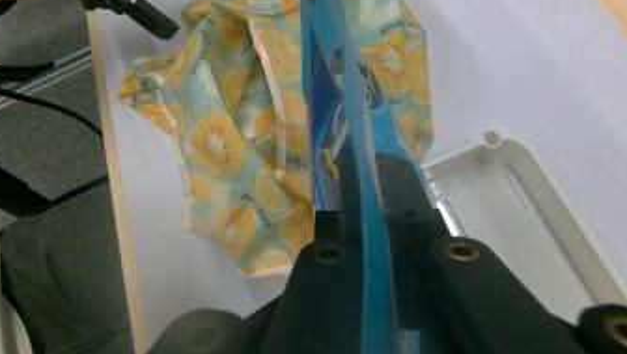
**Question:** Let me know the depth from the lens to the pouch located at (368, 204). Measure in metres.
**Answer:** about 0.090 metres

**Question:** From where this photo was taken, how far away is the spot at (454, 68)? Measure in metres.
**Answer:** about 0.381 metres

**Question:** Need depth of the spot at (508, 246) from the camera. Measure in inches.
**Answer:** about 12.5 inches

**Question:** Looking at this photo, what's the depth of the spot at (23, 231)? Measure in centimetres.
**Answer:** about 52.1 centimetres

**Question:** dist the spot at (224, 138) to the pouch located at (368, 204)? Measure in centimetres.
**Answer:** about 21.5 centimetres

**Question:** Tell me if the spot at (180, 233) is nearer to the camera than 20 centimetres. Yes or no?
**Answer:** no

